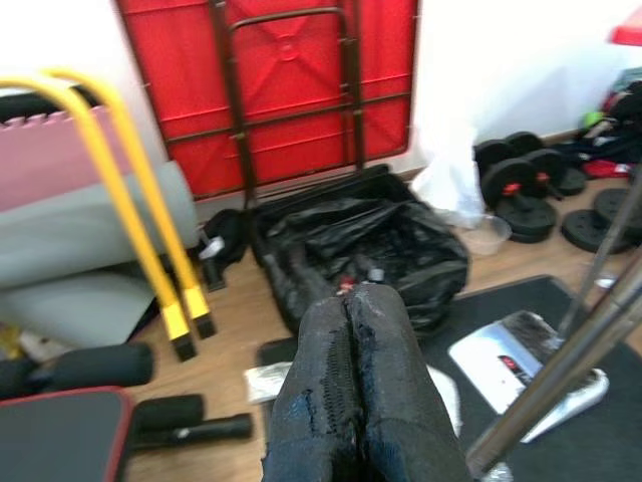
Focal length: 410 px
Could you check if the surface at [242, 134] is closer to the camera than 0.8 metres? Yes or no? No.
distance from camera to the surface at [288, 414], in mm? ~68 millimetres.
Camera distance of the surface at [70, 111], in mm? ~789 millimetres.
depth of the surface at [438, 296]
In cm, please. ~96.9 centimetres.
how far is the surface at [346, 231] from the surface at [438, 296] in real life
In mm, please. ~286 millimetres.
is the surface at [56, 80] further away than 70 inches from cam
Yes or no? No.
